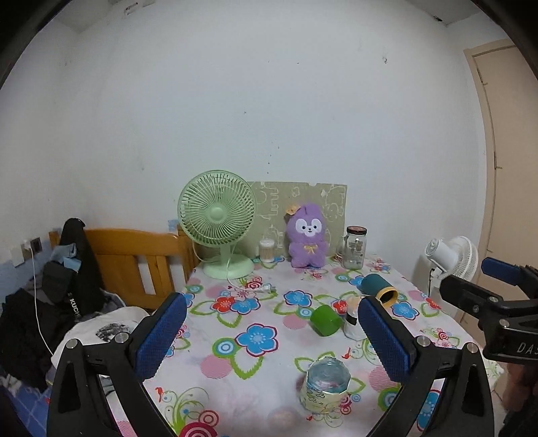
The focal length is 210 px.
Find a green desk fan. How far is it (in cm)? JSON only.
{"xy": [217, 202], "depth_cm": 51.5}
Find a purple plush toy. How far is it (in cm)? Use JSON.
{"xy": [305, 229], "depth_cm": 68.4}
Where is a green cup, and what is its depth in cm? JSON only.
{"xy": [325, 322], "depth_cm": 36.2}
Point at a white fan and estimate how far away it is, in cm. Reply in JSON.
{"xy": [437, 251], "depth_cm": 65.6}
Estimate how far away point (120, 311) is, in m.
0.552
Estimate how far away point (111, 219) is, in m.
0.702
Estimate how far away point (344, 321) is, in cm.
41.4
